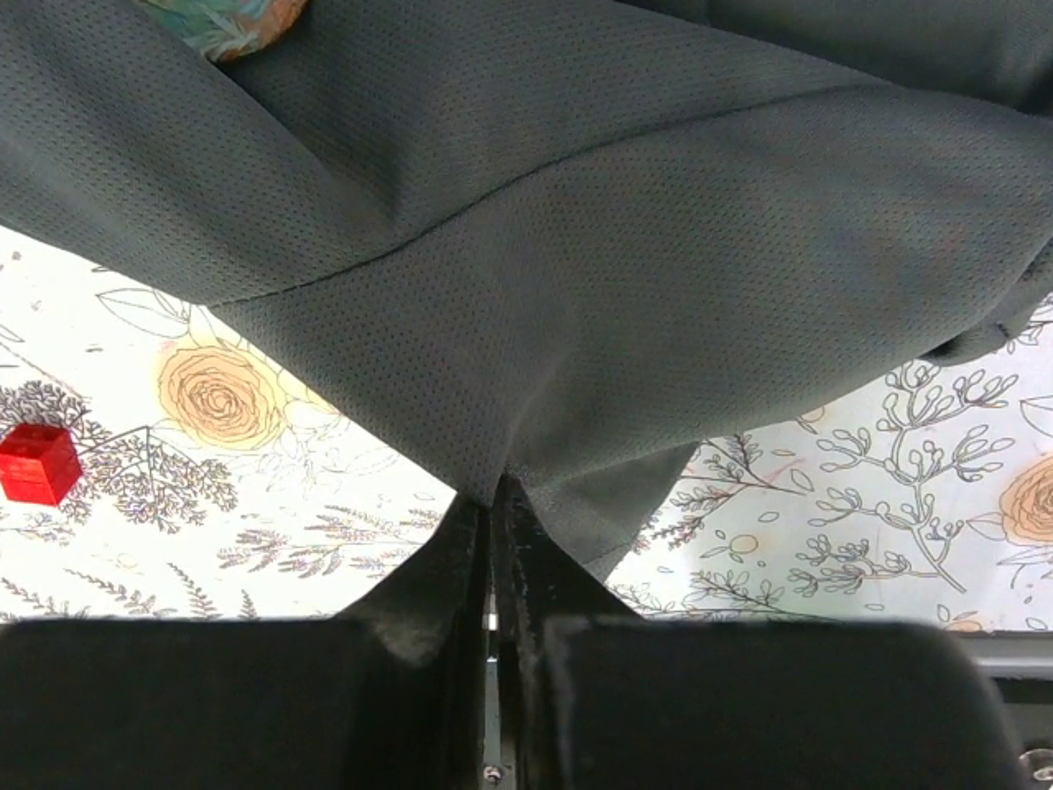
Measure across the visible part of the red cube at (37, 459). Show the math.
True size ≈ 2.4 cm
Edge pixels: (37, 425), (37, 502)
Apparent size = 502 − 425 = 77 px
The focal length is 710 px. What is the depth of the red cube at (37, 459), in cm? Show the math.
Depth = focal length × true size ÷ apparent size = 710 × 2.4 ÷ 77 = 22.1 cm
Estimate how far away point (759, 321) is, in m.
0.158
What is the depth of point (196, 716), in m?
0.031
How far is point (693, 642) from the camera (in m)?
0.033
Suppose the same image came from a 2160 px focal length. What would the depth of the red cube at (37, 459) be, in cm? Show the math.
Depth = focal length × true size ÷ apparent size = 2160 × 2.4 ÷ 77 = 67.3 cm
